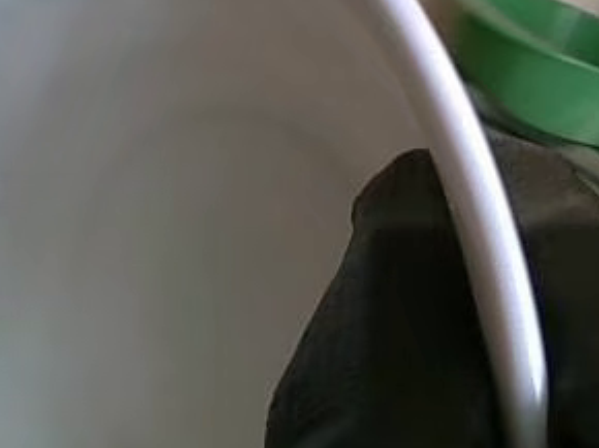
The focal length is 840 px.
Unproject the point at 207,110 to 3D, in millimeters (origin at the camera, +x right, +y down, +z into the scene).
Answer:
(-13, -17, 123)

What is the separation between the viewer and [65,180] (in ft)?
0.46

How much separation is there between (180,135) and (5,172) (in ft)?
0.12

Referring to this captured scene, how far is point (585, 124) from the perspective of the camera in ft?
1.28

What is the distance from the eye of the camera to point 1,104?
0.14 metres

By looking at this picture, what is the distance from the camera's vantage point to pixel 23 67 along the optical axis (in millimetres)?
138

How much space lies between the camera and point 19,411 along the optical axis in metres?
0.15

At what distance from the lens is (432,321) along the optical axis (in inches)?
2.46

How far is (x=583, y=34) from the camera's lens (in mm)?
478

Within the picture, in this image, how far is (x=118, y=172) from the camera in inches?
5.36

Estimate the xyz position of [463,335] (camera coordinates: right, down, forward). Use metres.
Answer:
(0.012, 0.008, 0.062)

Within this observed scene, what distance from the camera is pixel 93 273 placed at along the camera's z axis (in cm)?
14.1

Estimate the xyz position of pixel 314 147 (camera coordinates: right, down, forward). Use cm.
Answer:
(0.2, -1.0, 11.0)
